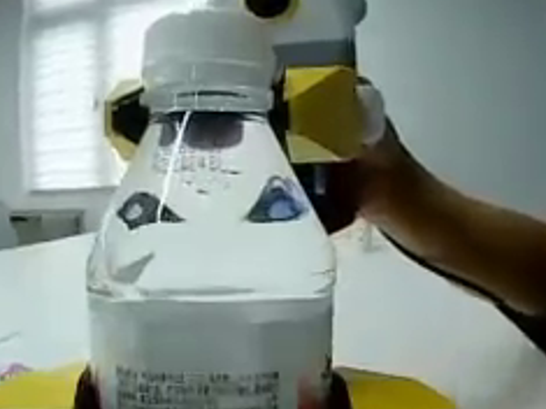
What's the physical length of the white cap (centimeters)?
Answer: 2.7 cm
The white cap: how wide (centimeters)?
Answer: 1.6 cm
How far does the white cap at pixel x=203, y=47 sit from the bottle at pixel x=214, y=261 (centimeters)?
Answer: 4.2 cm
